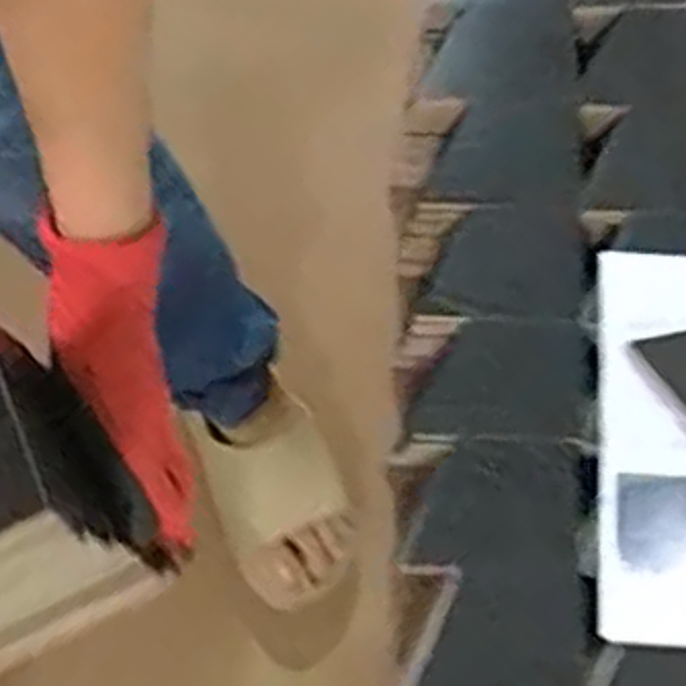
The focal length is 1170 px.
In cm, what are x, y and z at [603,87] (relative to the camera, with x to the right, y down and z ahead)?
(22.6, -22.2, 99.7)

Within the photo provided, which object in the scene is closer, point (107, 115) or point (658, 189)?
point (107, 115)

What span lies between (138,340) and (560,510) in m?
0.461

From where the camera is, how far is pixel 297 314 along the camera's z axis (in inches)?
45.96

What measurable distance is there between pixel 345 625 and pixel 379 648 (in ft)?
0.135

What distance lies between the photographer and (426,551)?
3.032ft

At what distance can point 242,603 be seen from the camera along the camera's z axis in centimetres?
110.0

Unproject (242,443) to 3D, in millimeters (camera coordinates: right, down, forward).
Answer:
(-86, 86, 1023)

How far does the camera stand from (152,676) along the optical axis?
114.4cm

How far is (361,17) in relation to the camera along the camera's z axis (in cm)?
112.6

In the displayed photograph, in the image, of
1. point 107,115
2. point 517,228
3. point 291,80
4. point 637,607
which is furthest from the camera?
point 291,80

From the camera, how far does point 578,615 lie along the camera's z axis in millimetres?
886

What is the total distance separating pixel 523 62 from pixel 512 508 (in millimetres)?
392

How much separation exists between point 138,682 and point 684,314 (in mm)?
618

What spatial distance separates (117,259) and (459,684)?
0.506 metres

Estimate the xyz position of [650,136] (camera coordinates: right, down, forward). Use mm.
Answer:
(262, -176, 981)

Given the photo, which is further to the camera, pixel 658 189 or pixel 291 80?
pixel 291 80

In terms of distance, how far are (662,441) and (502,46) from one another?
1.246ft

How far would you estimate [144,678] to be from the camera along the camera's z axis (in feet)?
3.750

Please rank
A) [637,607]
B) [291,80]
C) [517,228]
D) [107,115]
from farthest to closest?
[291,80] > [517,228] > [637,607] > [107,115]

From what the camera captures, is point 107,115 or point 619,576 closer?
point 107,115

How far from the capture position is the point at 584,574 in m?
0.888

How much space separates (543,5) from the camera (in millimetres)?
1033
